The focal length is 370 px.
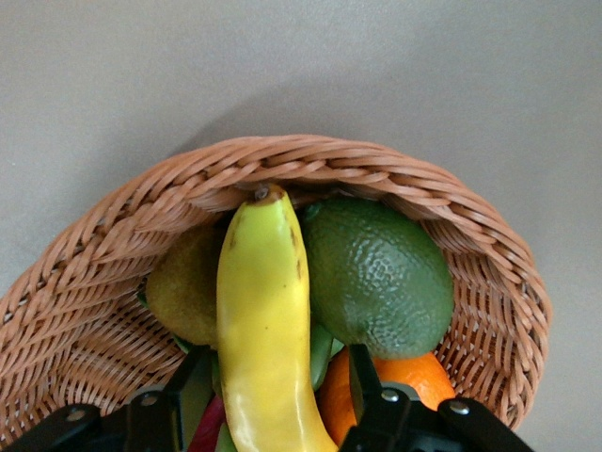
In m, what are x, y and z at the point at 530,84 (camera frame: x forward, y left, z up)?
(0.190, -0.120, 0.075)

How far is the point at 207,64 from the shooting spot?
0.178 metres

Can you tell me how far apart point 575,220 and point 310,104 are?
176 millimetres

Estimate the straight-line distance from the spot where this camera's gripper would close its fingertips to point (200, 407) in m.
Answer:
0.038

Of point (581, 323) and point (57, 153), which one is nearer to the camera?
point (57, 153)

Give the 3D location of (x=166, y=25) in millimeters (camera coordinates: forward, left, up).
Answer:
(171, 65, 96)

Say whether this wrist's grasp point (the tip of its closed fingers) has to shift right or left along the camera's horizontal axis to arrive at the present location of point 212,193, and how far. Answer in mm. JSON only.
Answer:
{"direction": "left", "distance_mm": 26}

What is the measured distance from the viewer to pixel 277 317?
0.418 ft

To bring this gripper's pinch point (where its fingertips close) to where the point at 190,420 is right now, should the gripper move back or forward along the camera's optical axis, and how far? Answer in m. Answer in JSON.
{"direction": "back", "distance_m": 0.036}

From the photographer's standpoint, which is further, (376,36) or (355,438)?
(376,36)

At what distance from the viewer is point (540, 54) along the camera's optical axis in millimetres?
184

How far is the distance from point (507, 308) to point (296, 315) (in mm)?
103

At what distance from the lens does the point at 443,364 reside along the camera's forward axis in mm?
215

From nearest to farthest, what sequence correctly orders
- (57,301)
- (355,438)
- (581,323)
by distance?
1. (355,438)
2. (57,301)
3. (581,323)

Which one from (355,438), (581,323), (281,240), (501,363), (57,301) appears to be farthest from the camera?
(581,323)

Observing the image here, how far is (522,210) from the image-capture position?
21.6cm

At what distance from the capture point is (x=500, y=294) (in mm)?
167

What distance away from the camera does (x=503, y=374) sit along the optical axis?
183mm

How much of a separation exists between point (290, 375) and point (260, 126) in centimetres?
12.2

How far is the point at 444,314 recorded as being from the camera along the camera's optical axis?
15.6 cm

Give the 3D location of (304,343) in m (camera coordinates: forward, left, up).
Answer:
(0.137, 0.000, -0.043)

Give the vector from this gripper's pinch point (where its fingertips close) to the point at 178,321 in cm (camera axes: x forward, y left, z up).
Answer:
(0.2, 4.6, 1.7)

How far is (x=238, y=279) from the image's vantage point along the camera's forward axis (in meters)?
0.128

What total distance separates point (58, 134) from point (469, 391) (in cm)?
25.9

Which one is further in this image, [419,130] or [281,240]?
[419,130]

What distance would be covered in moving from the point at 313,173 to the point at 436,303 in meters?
0.076

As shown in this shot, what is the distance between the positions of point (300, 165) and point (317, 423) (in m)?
0.105
